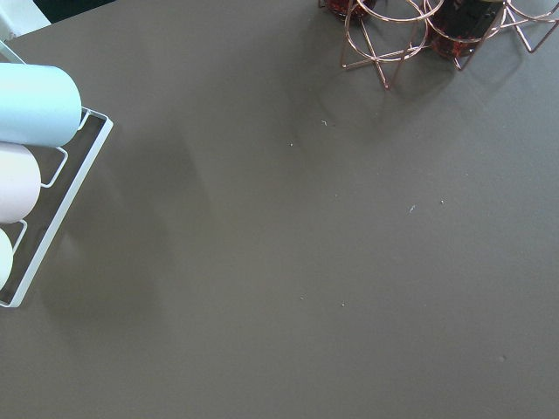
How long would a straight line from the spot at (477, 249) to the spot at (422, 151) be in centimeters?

11.9

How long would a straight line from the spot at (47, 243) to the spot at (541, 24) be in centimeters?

62.8

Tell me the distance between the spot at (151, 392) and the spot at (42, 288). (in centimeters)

16.0

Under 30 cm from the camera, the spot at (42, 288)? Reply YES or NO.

NO

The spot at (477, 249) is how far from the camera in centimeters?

42.0

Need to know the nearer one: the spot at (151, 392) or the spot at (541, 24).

spot at (151, 392)

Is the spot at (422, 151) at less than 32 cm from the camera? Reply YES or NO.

NO

